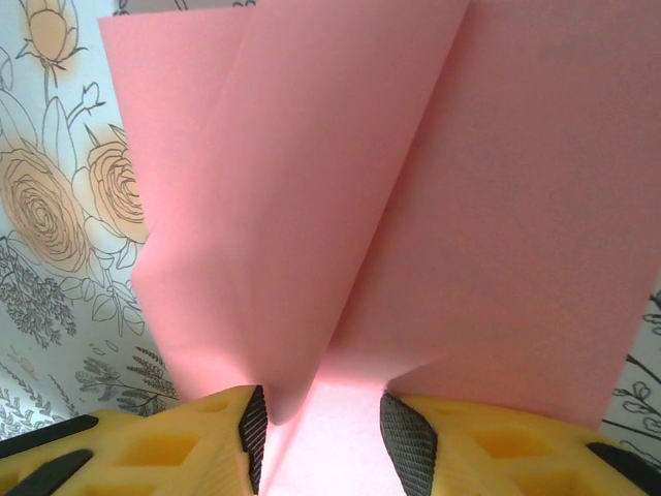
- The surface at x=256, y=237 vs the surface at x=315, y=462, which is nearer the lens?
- the surface at x=256, y=237
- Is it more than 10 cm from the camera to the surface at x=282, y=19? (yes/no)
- no
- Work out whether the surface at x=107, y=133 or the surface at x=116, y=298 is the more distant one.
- the surface at x=116, y=298
